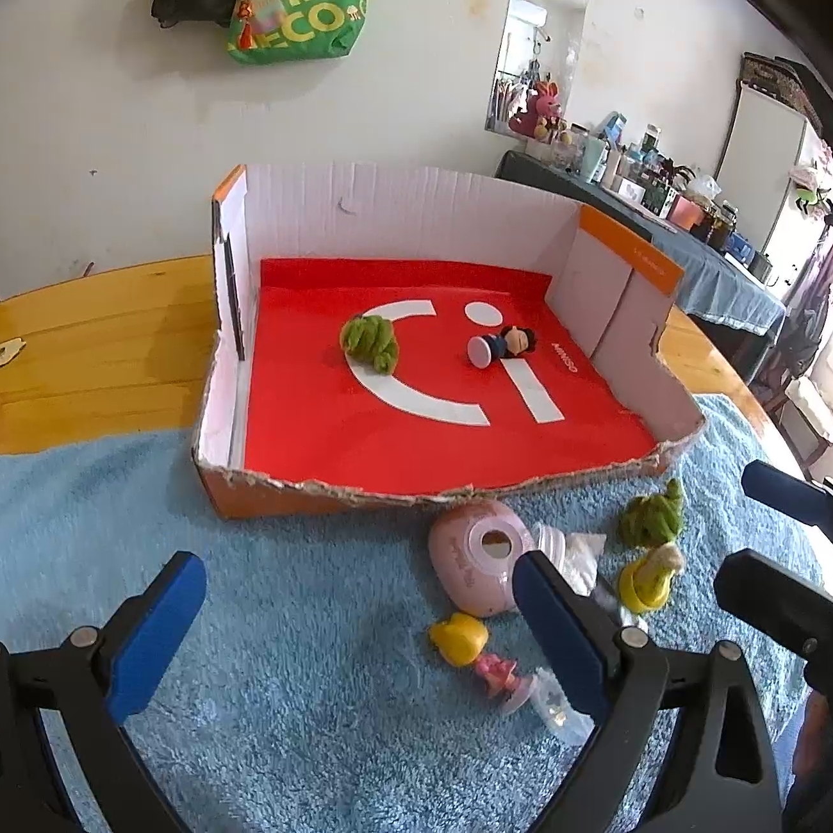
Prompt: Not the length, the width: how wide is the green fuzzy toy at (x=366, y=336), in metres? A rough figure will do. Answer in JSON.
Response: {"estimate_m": 0.04}

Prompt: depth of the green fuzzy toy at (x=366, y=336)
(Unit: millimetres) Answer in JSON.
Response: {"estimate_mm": 226}

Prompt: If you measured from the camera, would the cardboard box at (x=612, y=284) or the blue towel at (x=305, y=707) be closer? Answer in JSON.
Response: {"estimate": "blue towel"}

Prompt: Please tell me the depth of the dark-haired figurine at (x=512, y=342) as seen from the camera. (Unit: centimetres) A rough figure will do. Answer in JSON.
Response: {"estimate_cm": 26}

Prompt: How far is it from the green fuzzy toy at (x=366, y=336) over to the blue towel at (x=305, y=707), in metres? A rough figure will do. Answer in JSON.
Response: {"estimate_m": 0.19}

